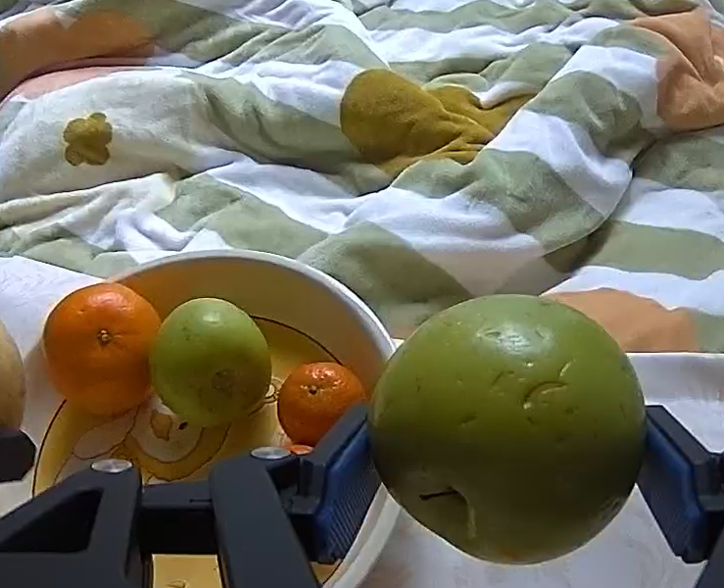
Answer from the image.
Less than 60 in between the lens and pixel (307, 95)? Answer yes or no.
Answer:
yes
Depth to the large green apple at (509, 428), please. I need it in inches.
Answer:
4 in
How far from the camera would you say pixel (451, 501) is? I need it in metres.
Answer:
0.12 m
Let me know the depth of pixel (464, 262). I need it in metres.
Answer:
0.53 m
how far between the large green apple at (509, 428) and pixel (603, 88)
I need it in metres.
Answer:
0.60 m
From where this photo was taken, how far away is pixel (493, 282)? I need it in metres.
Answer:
0.54 m
